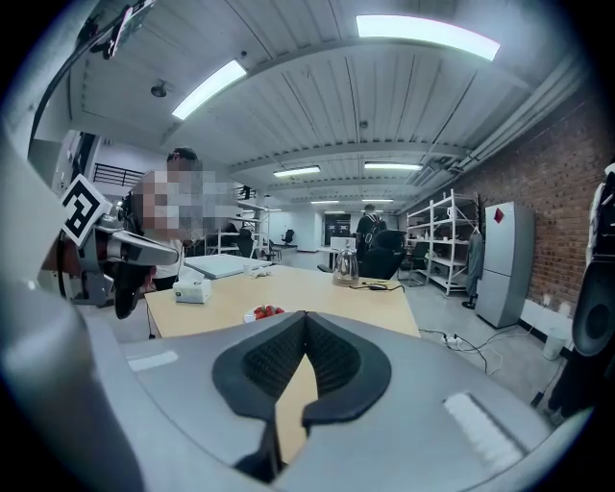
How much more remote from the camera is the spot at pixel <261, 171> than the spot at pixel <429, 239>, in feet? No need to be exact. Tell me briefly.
That's about 3 feet.
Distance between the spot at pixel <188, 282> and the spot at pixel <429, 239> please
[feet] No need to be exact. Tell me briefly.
Close to 14 feet.
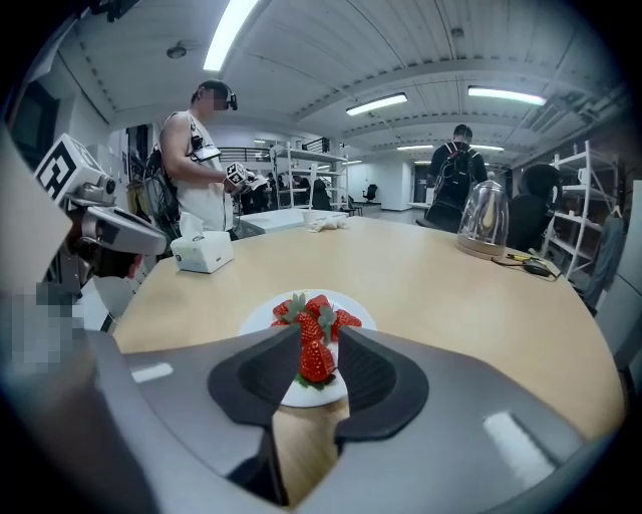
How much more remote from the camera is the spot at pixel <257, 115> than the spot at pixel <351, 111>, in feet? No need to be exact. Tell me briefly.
That's about 1 foot.
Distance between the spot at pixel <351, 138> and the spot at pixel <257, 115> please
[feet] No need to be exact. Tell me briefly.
Close to 9 feet.
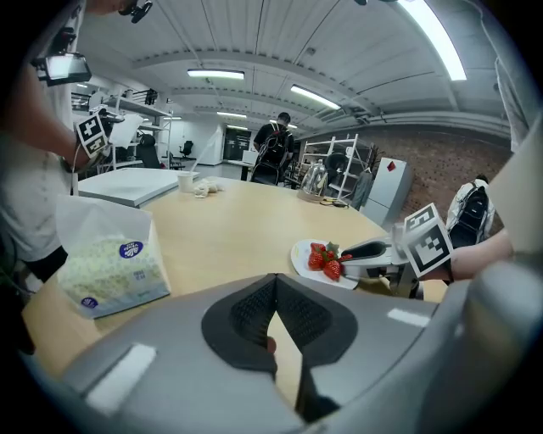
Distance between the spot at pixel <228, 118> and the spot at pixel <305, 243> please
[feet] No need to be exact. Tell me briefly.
Close to 21 feet.
